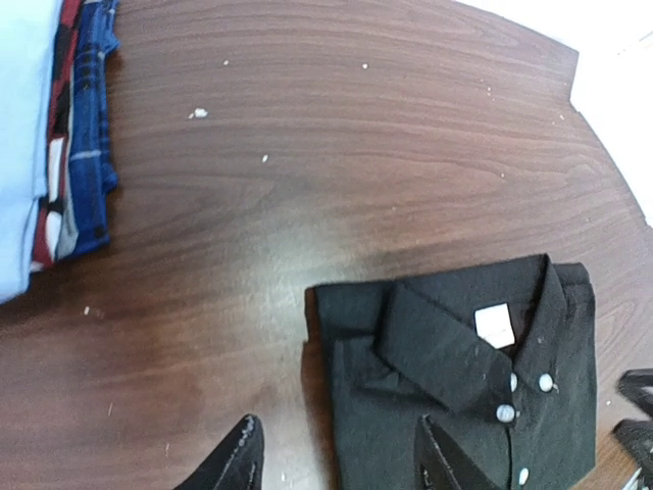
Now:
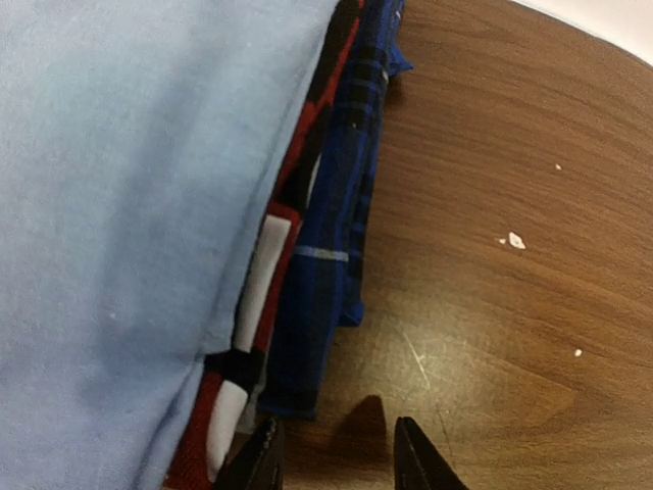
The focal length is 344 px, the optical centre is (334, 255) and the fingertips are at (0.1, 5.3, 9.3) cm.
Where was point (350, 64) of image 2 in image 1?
[80, 56]
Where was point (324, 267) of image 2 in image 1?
[89, 161]
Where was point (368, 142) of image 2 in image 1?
[97, 94]
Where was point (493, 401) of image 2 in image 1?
[213, 202]
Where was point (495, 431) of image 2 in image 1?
[222, 219]
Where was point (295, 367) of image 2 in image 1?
[87, 214]
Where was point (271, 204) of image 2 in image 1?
[49, 133]
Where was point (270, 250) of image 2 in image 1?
[56, 153]
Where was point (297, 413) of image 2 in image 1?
[98, 242]
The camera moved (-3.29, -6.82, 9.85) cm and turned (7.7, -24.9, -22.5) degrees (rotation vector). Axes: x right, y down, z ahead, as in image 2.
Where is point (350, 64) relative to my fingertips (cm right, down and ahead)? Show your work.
Match in image 1: (80, 56)
Lens distortion: too large to triangulate
Depth ≈ 10.8 cm
Right of the camera ≈ 0.5 cm
Down from the camera ≈ -6.7 cm
Offset = (right, down, depth) − fingertips = (0.5, -6.7, 10.8) − (0.1, 5.3, 9.3) = (0.4, -12.0, 1.5) cm
Would closing now pinch that exact spot? no
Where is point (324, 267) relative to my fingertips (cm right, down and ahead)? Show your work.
Match in image 1: (89, 161)
Lens distortion: too large to triangulate
Depth ≈ 10.4 cm
Right of the camera = (x − centre x) × depth ÷ focal length = (324 − 334) × 10.4 ÷ 344 = -0.3 cm
Down from the camera = (y − centre y) × depth ÷ focal length = (267 − 255) × 10.4 ÷ 344 = 0.4 cm
Offset = (right, down, depth) − fingertips = (-0.3, 0.4, 10.4) − (0.1, 5.3, 9.3) = (-0.4, -4.9, 1.1) cm
Would closing now pinch that exact spot? no
